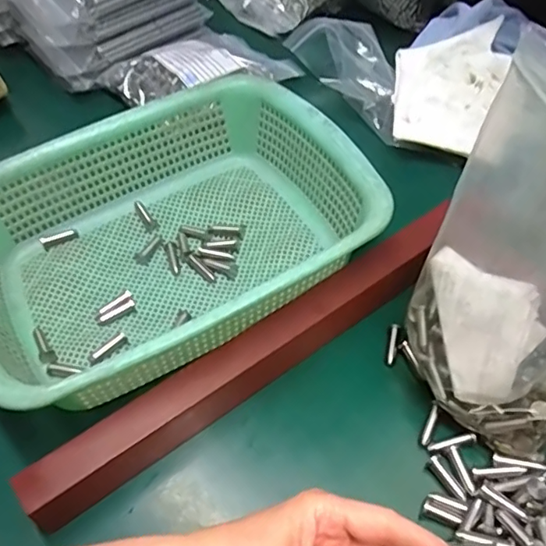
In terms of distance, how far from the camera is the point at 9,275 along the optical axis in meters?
0.43

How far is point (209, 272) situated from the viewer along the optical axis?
1.433 ft

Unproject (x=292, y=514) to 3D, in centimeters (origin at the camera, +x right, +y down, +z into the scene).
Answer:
(1.0, 11.8, 25.8)

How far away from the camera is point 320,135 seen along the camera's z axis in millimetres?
422

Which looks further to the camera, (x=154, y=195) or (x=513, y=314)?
(x=154, y=195)

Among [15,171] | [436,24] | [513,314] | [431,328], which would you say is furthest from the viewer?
[436,24]

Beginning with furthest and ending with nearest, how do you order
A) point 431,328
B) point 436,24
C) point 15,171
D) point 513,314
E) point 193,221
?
point 436,24 → point 193,221 → point 15,171 → point 431,328 → point 513,314

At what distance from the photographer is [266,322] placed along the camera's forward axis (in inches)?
14.42

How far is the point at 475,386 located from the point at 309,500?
0.12 m

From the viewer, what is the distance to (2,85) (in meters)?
0.57

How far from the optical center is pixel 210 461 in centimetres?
33.9

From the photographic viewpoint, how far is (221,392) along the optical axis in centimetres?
33.9

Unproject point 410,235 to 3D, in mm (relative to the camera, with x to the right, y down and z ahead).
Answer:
(103, -28, 408)

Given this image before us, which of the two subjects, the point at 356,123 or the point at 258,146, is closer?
the point at 258,146

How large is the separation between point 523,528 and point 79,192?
0.40 meters

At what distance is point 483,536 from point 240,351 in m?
0.18

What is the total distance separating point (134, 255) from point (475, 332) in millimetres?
279

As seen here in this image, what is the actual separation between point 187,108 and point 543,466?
1.243 feet

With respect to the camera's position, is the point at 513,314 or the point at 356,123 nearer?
the point at 513,314

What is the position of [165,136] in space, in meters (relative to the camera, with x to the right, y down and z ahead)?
(-0.092, -0.116, 0.469)

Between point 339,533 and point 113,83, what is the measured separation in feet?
1.69

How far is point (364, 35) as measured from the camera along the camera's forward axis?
1.778ft

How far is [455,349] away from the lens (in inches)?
12.43
